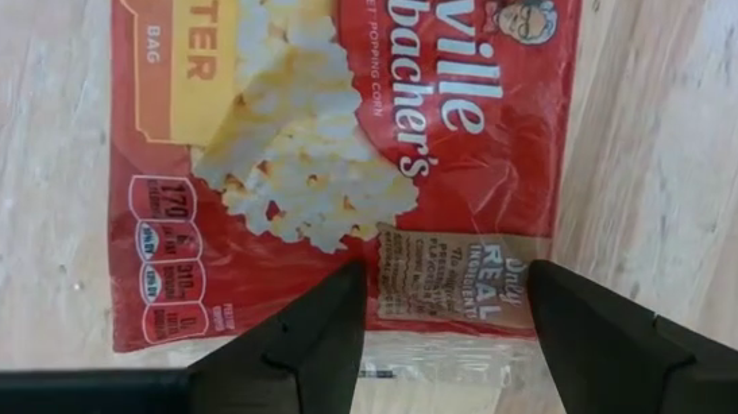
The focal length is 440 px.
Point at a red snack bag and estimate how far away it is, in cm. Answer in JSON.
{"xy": [342, 80], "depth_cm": 9.1}
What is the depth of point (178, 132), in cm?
9.1
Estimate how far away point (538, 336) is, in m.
0.10
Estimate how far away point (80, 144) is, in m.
0.11
